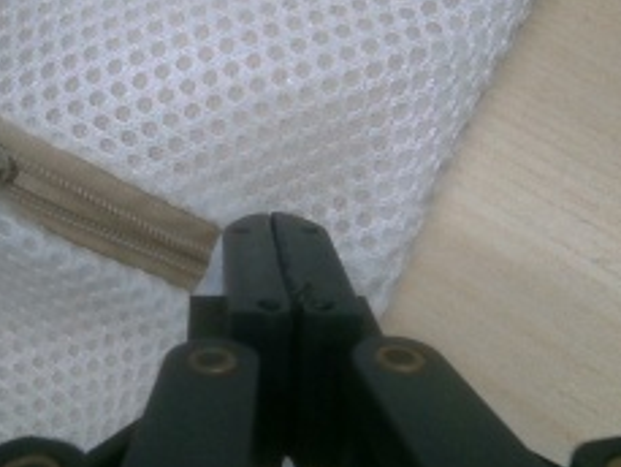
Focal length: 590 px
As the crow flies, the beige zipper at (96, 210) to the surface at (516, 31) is 3.3 in.
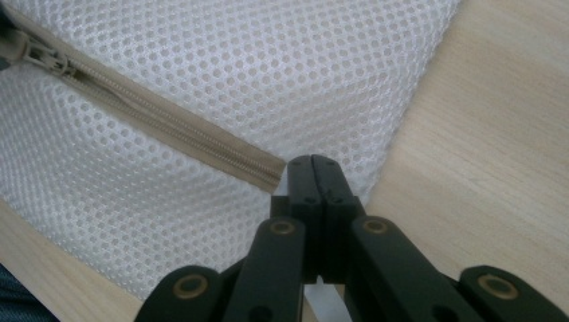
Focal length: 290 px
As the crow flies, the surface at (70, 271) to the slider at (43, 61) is 3.6 in.
